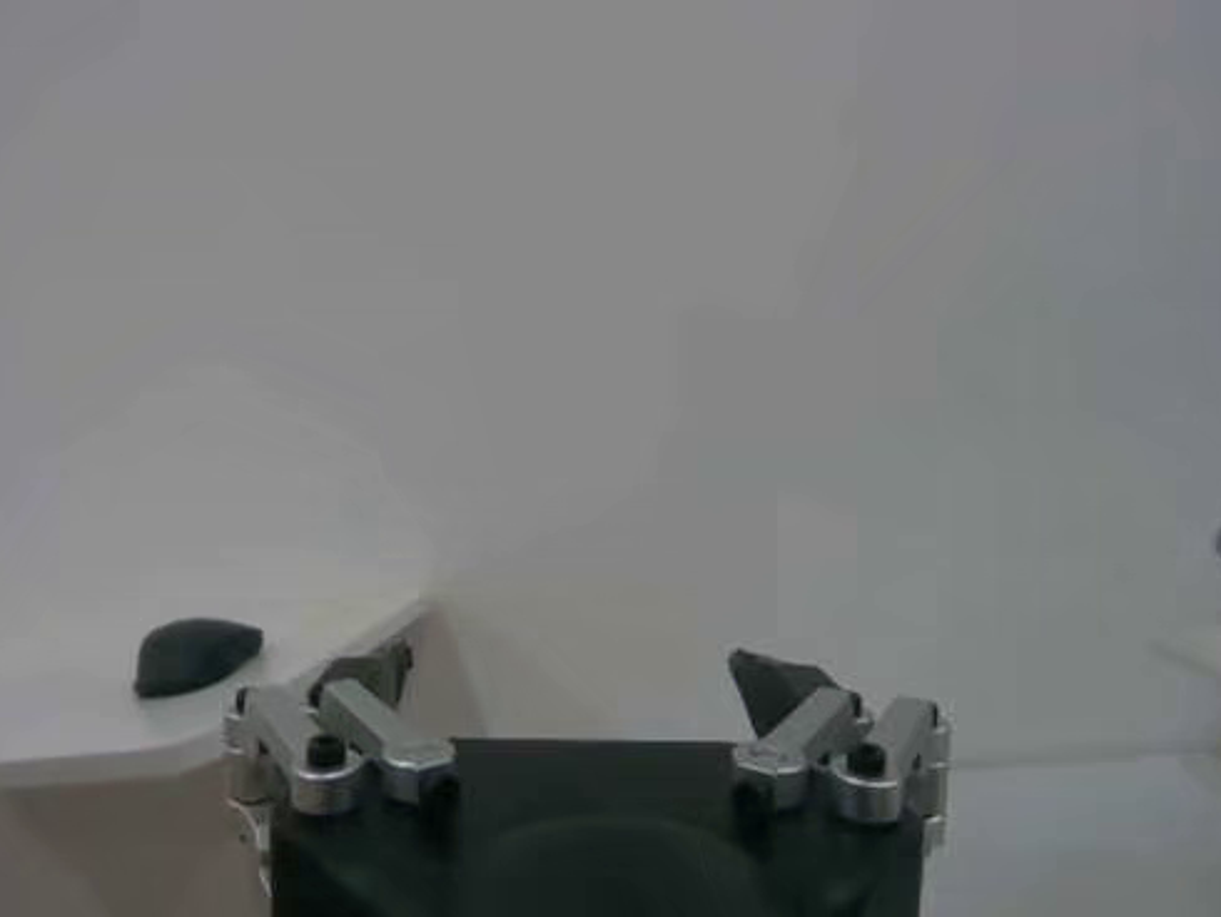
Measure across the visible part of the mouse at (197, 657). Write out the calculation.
Actual size ≈ 7.2 cm
Edges: (138, 657), (250, 657)
Size in the image = 250 − 138 = 112 px
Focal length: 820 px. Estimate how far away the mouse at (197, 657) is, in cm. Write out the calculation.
Distance from the camera = focal length × actual size ÷ size in the image = 820 × 7.2 ÷ 112 = 52.7 cm
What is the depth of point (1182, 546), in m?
0.613
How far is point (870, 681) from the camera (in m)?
0.671
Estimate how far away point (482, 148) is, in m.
0.680
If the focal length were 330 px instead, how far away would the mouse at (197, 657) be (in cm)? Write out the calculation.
Distance from the camera = focal length × actual size ÷ size in the image = 330 × 7.2 ÷ 112 = 21.2 cm
